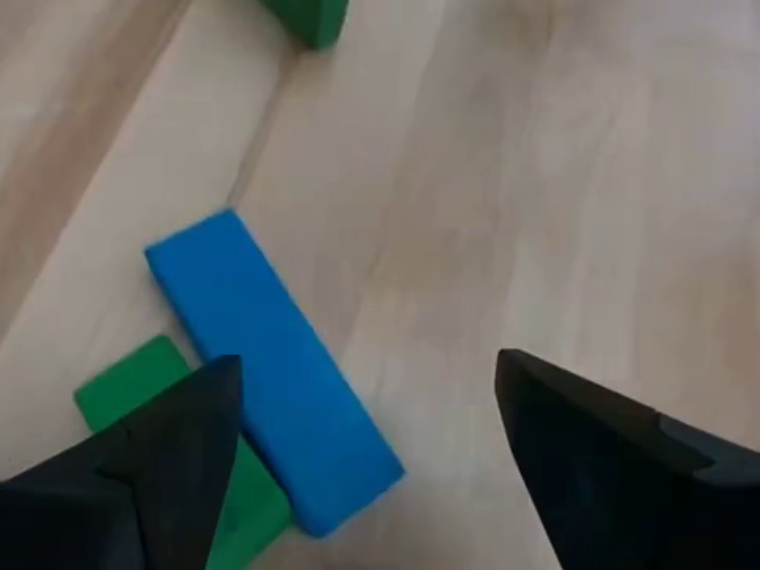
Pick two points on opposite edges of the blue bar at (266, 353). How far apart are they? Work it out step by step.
Physical span ≈ 8.8 cm
Opposite edges: (193, 226), (358, 511)
Span in the image = √((358 − 193)² + (511 − 226)²) = 329 px
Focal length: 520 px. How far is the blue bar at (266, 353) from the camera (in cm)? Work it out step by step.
Distance from the camera = focal length × physical span ÷ span in the image = 520 × 8.8 ÷ 329 = 13.9 cm
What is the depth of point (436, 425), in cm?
15.3
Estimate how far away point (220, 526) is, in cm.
11.7
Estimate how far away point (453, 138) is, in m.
0.192
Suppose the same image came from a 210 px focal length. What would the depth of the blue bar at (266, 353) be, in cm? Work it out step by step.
Distance from the camera = focal length × physical span ÷ span in the image = 210 × 8.8 ÷ 329 = 5.6 cm
